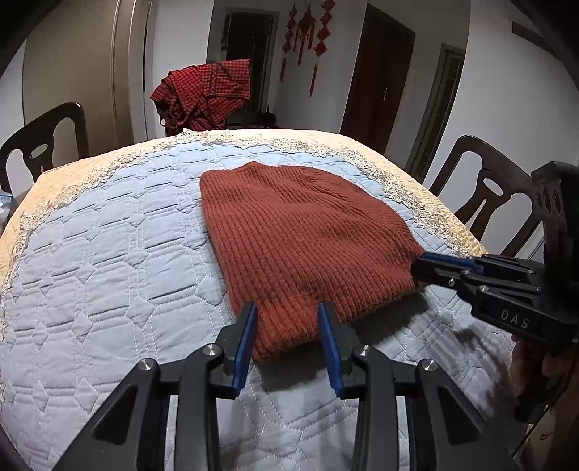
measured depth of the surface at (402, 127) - 233cm
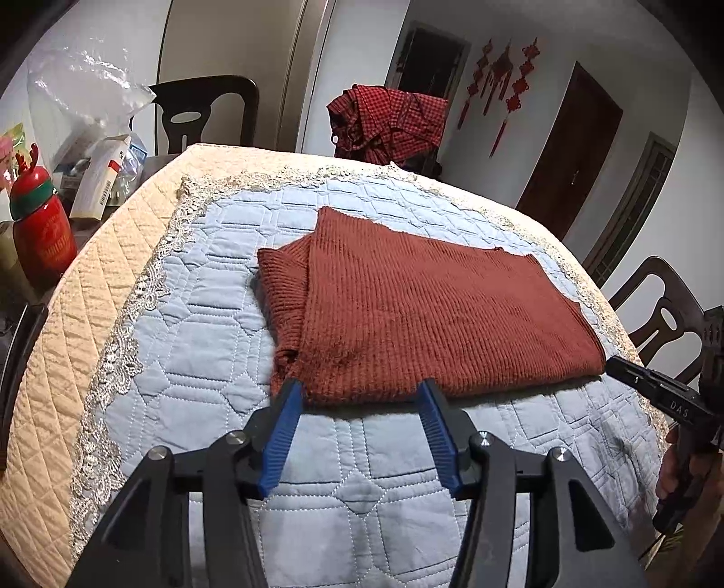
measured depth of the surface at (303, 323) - 17cm
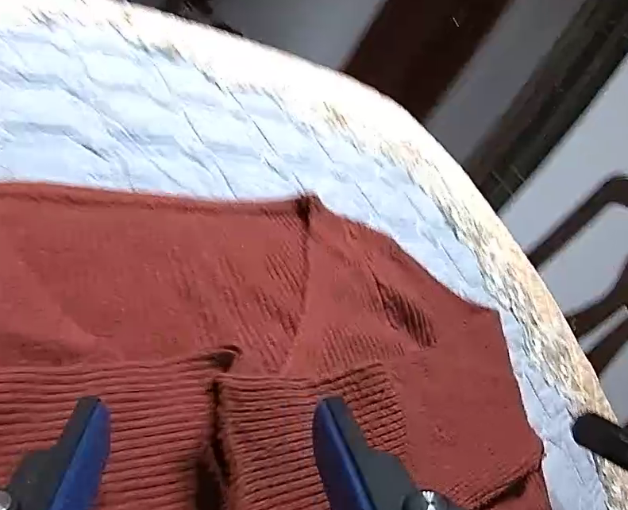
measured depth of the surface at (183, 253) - 21cm
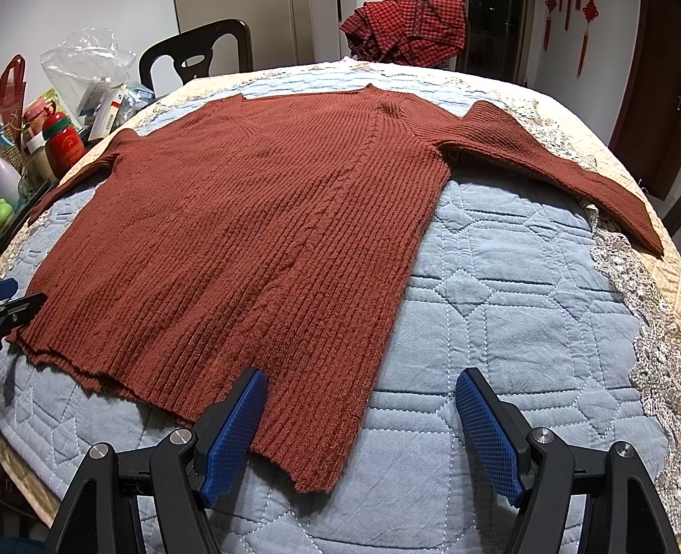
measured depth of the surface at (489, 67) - 273cm
